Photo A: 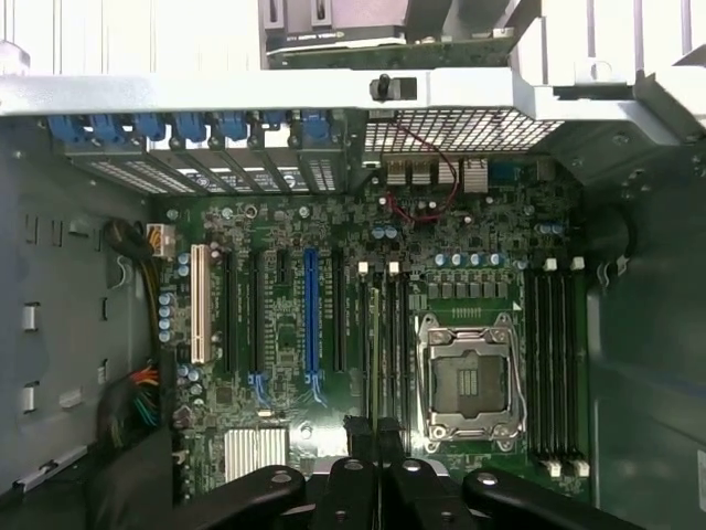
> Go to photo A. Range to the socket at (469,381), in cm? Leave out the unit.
32.3
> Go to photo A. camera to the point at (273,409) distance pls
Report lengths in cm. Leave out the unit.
32.4
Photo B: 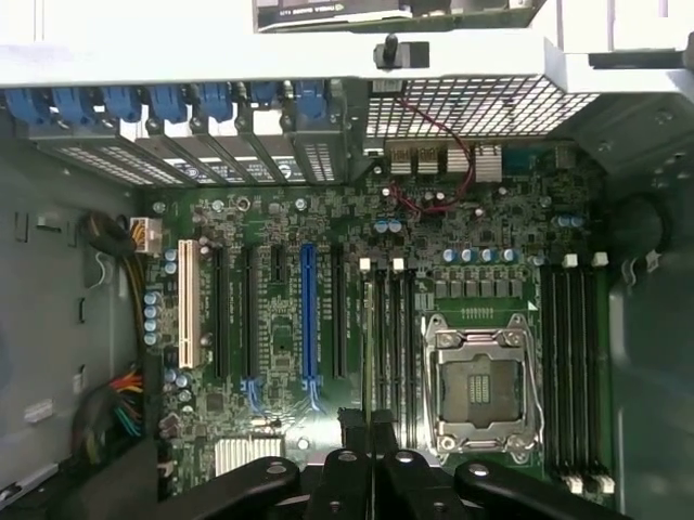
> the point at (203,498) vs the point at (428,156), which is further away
point at (428,156)
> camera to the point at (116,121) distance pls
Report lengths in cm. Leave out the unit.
19.3
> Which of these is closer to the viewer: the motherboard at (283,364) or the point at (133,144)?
point at (133,144)
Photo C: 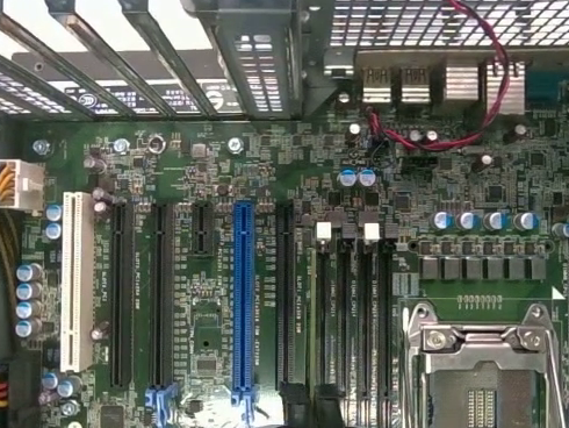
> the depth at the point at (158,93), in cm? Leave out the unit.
19.8
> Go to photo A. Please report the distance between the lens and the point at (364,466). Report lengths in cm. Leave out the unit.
10.7
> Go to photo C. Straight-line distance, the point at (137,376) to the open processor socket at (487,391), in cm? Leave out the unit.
17.2
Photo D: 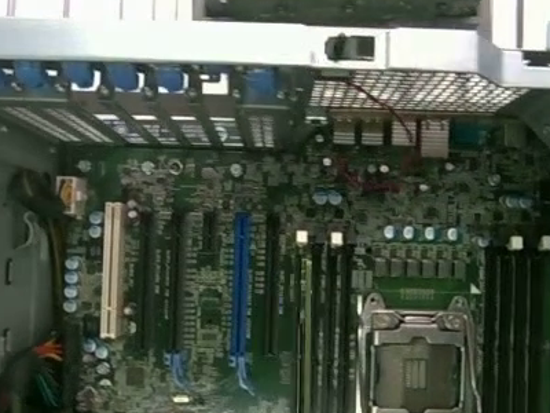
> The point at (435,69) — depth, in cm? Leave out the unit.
21.2
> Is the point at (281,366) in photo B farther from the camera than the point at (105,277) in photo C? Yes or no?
yes
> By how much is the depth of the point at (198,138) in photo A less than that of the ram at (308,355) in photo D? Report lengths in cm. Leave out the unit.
13.2
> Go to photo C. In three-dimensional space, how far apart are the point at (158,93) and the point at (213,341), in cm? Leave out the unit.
12.0
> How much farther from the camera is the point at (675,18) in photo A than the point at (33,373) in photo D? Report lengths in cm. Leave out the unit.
5.7
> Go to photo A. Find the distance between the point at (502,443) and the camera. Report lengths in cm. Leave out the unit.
32.3
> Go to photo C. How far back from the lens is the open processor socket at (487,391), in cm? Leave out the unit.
21.7
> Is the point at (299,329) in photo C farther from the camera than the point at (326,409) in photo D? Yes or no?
no
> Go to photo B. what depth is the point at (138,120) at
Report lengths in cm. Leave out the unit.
19.1
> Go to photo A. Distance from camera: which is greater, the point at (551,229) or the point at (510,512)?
point at (551,229)
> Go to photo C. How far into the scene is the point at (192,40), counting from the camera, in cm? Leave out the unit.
14.4
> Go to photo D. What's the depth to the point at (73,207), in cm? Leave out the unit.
33.6
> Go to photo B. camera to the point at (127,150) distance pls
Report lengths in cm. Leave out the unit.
21.3
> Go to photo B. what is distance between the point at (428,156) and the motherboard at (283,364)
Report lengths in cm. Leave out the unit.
17.2
